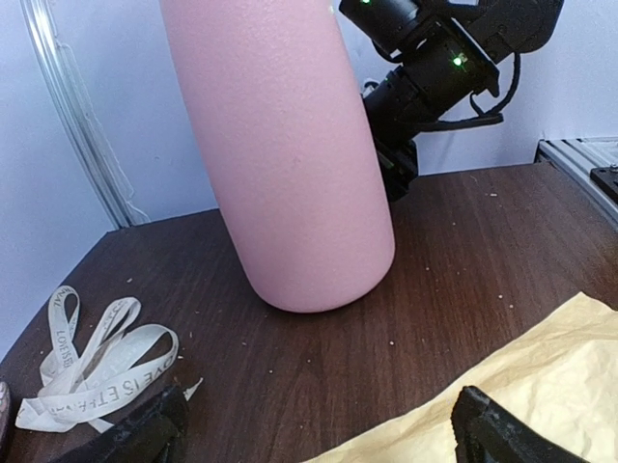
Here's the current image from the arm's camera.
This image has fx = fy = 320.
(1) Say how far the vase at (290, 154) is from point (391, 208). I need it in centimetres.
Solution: 18.6 cm
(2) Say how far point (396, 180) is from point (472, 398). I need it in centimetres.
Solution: 23.3 cm
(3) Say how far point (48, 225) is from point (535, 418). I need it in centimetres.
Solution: 60.8 cm
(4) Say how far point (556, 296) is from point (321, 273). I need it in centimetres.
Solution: 16.9 cm
